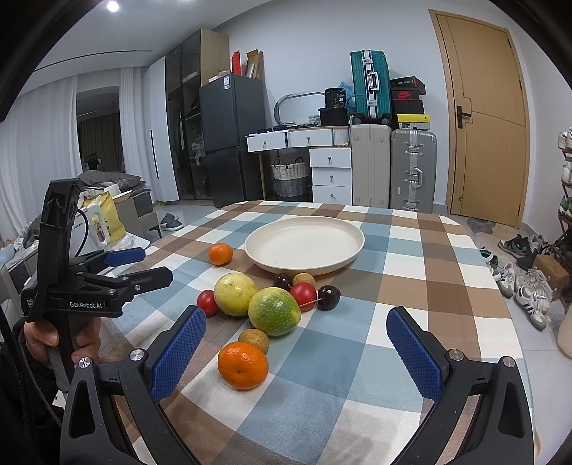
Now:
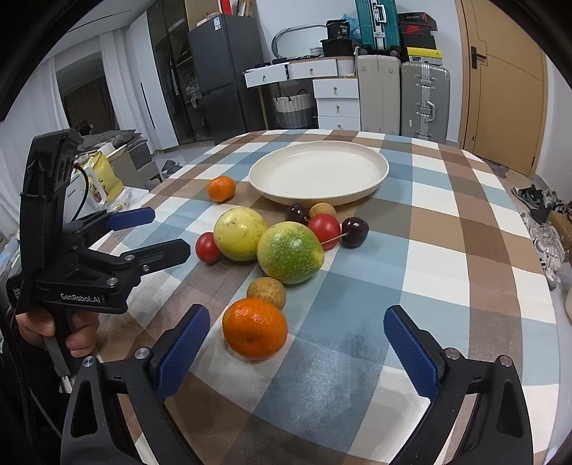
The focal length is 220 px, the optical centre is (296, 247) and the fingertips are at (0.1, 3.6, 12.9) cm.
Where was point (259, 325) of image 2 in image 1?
[246, 360]
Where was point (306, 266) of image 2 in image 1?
[285, 321]
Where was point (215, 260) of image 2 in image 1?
[213, 313]
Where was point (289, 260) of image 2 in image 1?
[272, 316]
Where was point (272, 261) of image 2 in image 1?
[259, 316]
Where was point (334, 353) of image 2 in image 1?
[306, 389]
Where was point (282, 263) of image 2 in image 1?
[267, 318]
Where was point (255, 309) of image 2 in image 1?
[244, 348]
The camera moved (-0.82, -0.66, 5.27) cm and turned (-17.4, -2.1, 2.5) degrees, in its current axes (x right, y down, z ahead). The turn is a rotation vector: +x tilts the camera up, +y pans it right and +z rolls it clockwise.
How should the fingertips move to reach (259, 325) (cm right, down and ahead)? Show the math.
In image 1: (246, 360)
Lens distortion: too large to triangulate
Depth by eye ≈ 13.1 cm
Right of the camera ≈ -2.4 cm
Down from the camera ≈ 4.9 cm
From the fingertips = (right, down, depth) − fingertips = (-2.4, 4.9, 13.1) − (0.1, 3.6, 12.9) = (-2.5, 1.3, 0.2) cm
If I closed now, would that point be between the fingertips? maybe
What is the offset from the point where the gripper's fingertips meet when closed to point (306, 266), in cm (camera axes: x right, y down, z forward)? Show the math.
In image 1: (285, 321)
Lens distortion: too large to triangulate
Depth by eye ≈ 17.1 cm
Right of the camera = (x − centre x) × depth / focal length = (306 − 296) × 17.1 / 220 = 0.8 cm
Down from the camera = (y − centre y) × depth / focal length = (266 − 247) × 17.1 / 220 = 1.5 cm
From the fingertips = (right, down, depth) − fingertips = (0.8, 1.5, 17.1) − (0.1, 3.6, 12.9) = (0.7, -2.1, 4.2) cm
If I closed now, would that point be between the fingertips? no
